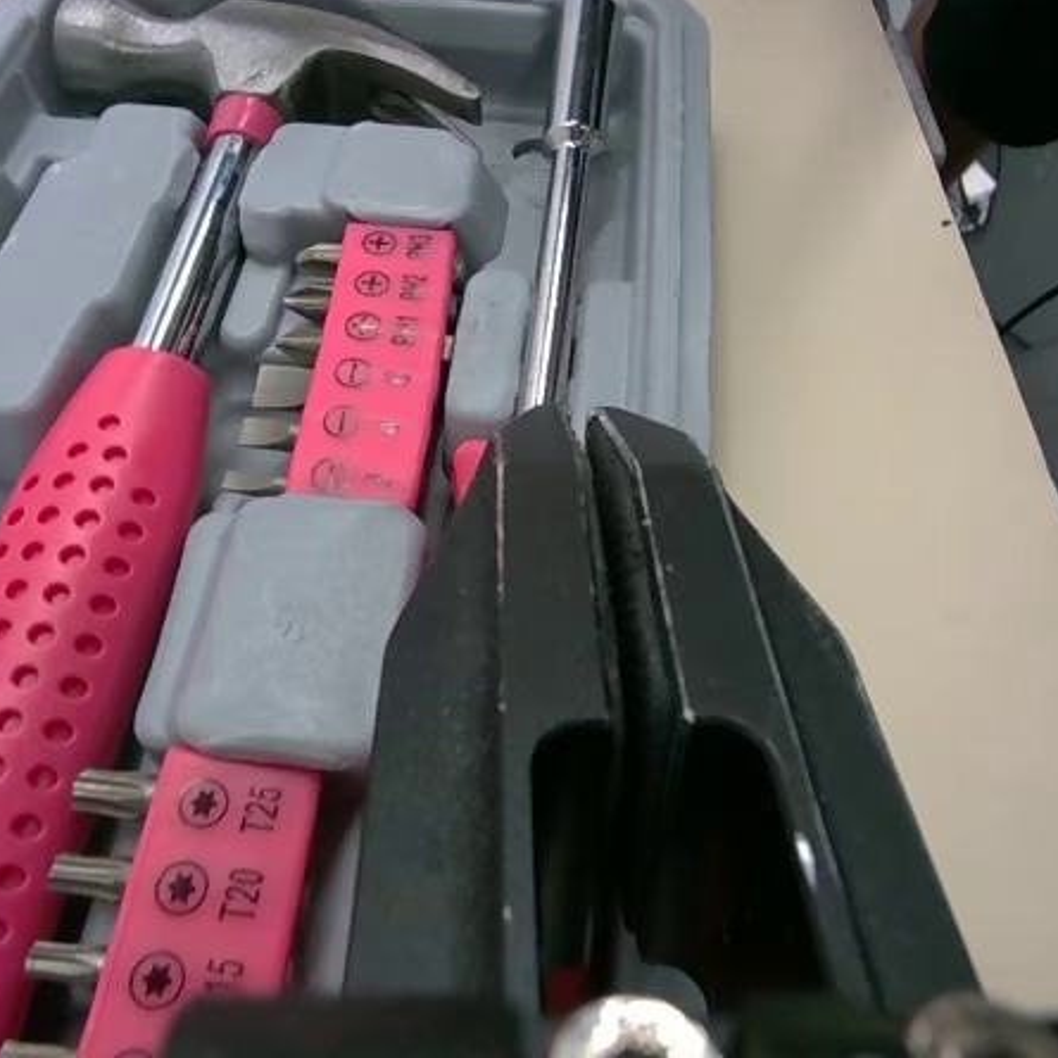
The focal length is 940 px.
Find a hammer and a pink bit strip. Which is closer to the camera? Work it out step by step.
Hammer: at (246, 41), depth ≈ 15.6 cm
Pink bit strip: at (357, 381), depth ≈ 11.5 cm
Depths: 11.5 < 15.6
Closer: pink bit strip
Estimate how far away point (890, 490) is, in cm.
12.4
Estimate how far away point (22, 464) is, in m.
0.117
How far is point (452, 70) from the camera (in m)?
0.169
